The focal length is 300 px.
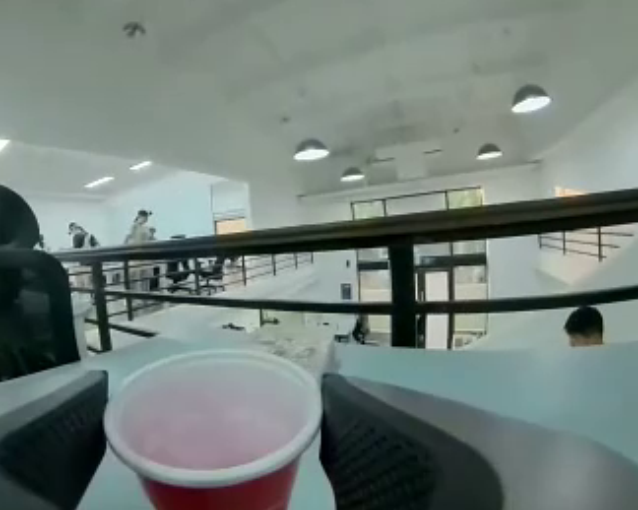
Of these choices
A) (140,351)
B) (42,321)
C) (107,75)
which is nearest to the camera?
(42,321)

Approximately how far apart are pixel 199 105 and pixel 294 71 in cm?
163.4

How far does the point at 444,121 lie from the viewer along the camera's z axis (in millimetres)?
6241

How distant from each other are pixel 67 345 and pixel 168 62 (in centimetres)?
434.0

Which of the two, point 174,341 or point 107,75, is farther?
point 107,75

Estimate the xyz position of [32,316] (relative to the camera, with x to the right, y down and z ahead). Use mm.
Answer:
(-577, 146, 423)

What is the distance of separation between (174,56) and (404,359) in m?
4.413

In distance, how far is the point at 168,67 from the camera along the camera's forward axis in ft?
11.014

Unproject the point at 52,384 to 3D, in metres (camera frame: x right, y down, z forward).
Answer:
(-0.471, 0.264, 0.383)

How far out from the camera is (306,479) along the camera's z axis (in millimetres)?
283

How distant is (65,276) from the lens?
0.434m

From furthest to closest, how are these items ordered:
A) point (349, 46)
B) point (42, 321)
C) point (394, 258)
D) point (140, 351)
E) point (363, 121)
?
1. point (363, 121)
2. point (349, 46)
3. point (394, 258)
4. point (140, 351)
5. point (42, 321)

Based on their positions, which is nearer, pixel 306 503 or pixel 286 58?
pixel 306 503

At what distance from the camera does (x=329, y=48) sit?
386.0 centimetres

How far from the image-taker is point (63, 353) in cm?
46.2

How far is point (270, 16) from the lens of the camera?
3.005 meters

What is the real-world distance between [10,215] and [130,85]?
3.773 meters

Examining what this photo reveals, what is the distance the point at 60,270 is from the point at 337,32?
4425 mm

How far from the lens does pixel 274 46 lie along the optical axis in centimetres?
359.9

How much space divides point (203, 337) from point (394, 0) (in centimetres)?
423.5

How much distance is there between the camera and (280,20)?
10.229ft

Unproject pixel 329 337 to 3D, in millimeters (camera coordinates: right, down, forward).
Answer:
(25, 164, 604)

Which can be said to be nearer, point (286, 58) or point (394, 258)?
point (394, 258)
